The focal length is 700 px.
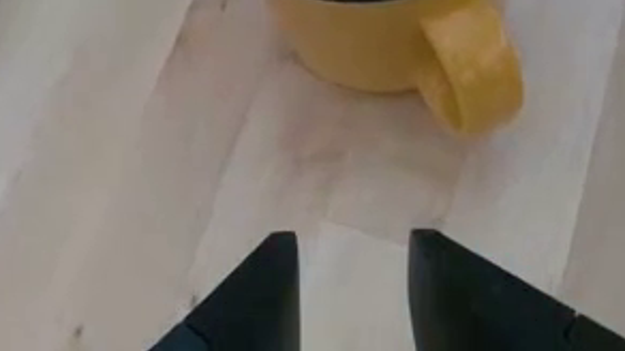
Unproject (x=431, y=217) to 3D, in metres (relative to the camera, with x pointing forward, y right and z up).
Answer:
(0.283, 0.047, -0.016)

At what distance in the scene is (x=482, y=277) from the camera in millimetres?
89

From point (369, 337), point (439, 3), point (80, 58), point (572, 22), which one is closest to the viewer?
point (439, 3)

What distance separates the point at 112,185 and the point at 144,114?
1.40 inches

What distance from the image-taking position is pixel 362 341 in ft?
0.90

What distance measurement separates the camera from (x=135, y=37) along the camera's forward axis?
1.083 feet

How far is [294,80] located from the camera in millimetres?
310

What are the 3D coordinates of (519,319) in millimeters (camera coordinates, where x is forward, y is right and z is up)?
(76, 22, -15)

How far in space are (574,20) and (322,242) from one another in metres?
0.14

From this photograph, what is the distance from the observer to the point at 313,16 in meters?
0.23

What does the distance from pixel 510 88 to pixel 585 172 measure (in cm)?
7.0

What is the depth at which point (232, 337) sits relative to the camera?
7.2 centimetres

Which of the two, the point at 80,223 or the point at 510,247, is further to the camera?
the point at 80,223

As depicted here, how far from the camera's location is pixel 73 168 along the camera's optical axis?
1.035 ft

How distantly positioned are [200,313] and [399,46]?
0.586 ft

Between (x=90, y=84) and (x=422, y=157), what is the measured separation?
0.16 metres

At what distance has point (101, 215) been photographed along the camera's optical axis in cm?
30.6

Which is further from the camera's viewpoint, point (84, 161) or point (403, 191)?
point (84, 161)

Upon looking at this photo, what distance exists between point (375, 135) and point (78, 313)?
147 millimetres

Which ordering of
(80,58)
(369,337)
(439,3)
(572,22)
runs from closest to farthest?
(439,3) → (369,337) → (572,22) → (80,58)

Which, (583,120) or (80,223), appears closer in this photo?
(583,120)

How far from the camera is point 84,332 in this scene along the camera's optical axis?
292mm

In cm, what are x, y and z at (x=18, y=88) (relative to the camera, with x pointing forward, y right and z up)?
(33.3, -14.5, 4.3)
